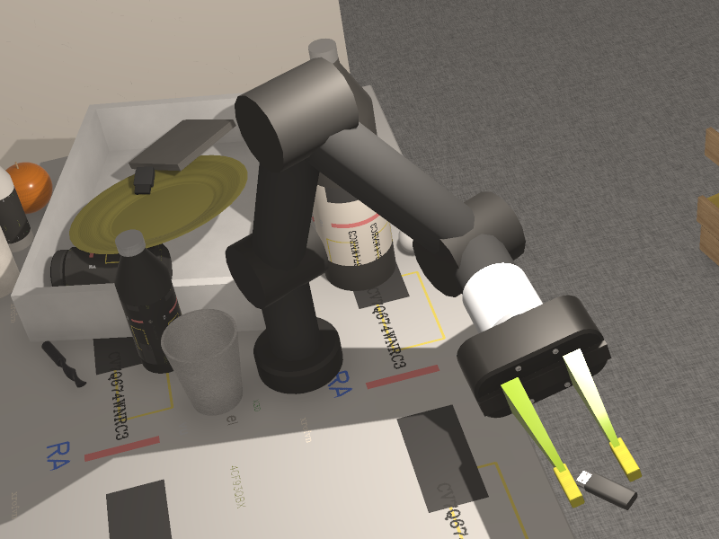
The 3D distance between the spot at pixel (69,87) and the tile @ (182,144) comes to 0.5 m.
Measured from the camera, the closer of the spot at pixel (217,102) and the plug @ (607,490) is the plug @ (607,490).
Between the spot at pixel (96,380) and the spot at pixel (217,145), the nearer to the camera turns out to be the spot at pixel (96,380).
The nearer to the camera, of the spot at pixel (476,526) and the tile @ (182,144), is the spot at pixel (476,526).
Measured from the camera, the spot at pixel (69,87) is 2.0 m away.
